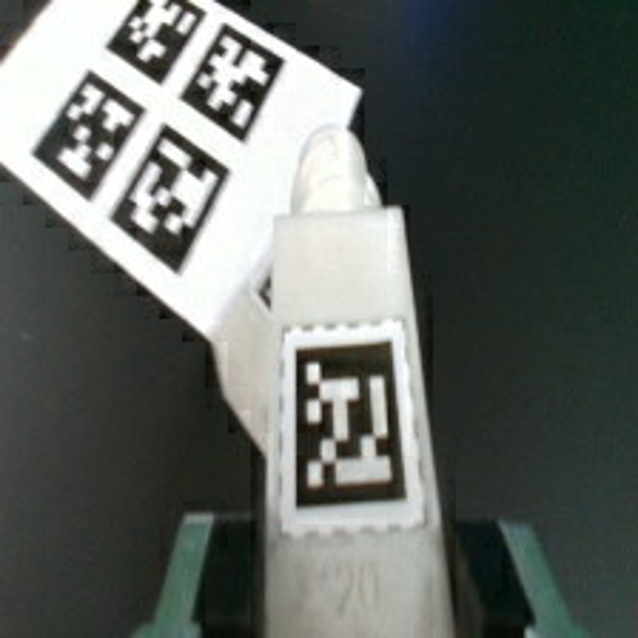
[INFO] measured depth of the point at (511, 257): 230 mm
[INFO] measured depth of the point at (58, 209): 242 mm
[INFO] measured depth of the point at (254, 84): 272 mm
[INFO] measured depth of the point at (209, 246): 232 mm
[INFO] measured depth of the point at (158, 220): 238 mm
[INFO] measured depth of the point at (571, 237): 235 mm
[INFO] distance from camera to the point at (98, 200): 243 mm
